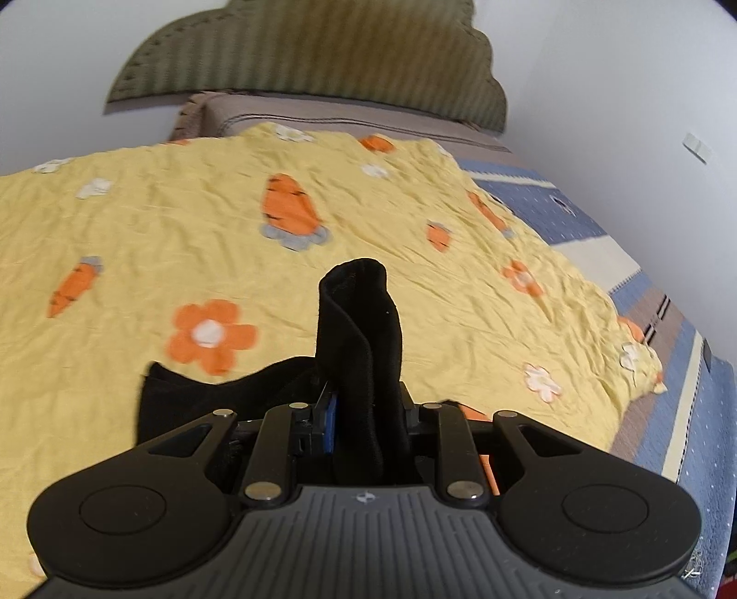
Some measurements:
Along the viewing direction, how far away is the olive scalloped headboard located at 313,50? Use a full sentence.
The range from the camera to the olive scalloped headboard located at 313,50 is 981 millimetres.
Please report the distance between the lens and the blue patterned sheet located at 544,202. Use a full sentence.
In this image, the depth of the blue patterned sheet located at 544,202 is roughly 1067 millimetres.
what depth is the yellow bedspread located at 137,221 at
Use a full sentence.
The distance from the camera to the yellow bedspread located at 137,221 is 377 millimetres.
